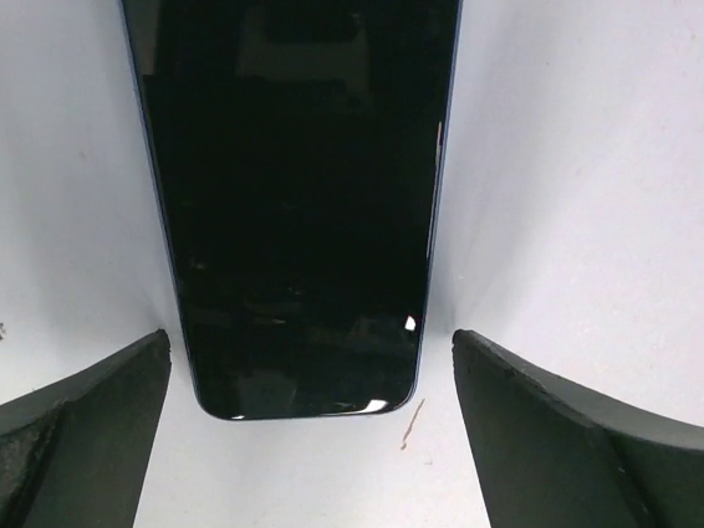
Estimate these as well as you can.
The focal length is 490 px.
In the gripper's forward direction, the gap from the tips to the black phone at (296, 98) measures 2.2 centimetres.
